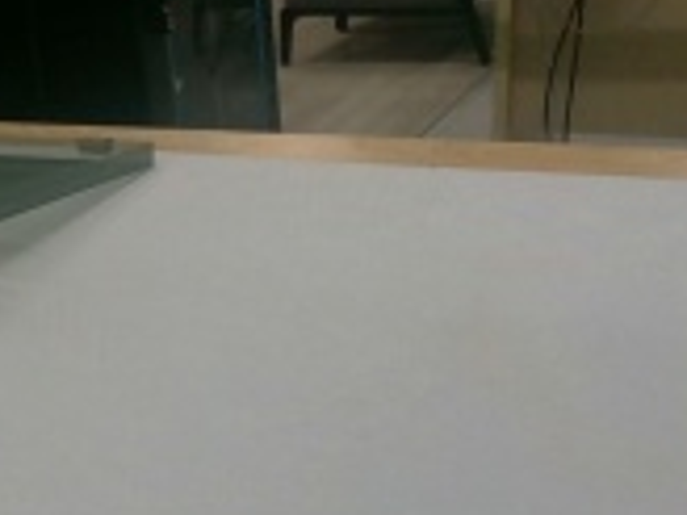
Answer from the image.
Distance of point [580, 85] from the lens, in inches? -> 61.3 in.
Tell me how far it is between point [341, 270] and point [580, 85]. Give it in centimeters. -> 129.0 cm.
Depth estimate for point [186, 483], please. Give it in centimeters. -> 23.5 cm.
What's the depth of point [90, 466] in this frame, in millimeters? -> 243 mm.
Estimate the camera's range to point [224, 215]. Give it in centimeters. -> 41.1 cm.
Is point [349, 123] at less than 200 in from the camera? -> Yes.
